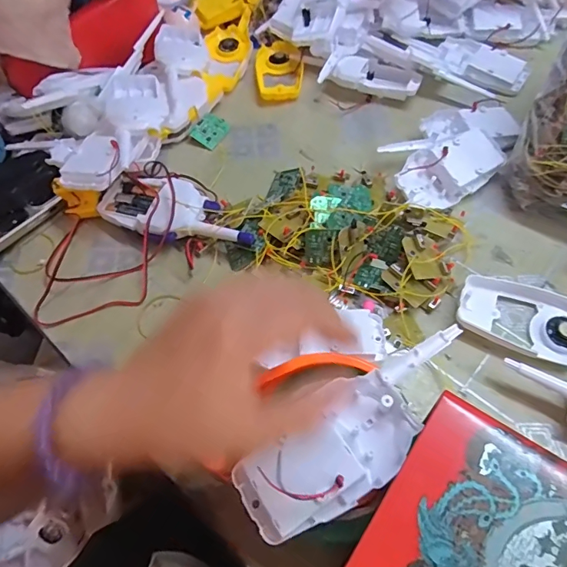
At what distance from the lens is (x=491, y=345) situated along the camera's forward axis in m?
0.362

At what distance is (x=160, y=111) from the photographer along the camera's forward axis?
0.453m

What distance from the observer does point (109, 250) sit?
1.455 feet

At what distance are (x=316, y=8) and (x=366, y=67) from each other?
10.7 centimetres

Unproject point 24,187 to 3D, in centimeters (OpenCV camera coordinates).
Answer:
(-27.0, -10.0, 45.4)

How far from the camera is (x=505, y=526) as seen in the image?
8.37 inches

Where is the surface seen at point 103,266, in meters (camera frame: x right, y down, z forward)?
(-0.180, -0.017, 0.435)

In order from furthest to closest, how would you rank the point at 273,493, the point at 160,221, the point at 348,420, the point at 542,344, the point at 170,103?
the point at 170,103, the point at 160,221, the point at 542,344, the point at 348,420, the point at 273,493

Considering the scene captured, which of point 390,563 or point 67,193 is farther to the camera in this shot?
point 67,193

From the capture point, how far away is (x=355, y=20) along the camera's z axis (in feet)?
1.806

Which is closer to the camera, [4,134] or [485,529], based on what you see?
[485,529]

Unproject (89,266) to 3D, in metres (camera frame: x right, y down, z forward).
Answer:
(-0.193, -0.017, 0.434)

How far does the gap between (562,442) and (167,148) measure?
47.5cm

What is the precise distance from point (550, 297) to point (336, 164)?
0.246 meters

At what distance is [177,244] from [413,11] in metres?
0.411

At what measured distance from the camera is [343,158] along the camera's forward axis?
48.0 centimetres

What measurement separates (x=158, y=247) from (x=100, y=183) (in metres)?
0.077

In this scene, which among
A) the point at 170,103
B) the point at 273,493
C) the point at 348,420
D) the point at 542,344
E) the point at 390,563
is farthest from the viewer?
the point at 170,103

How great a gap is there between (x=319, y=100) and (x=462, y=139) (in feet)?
0.614

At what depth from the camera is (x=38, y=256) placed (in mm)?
448

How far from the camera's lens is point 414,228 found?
1.340 feet

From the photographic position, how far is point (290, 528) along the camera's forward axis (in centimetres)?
23.6
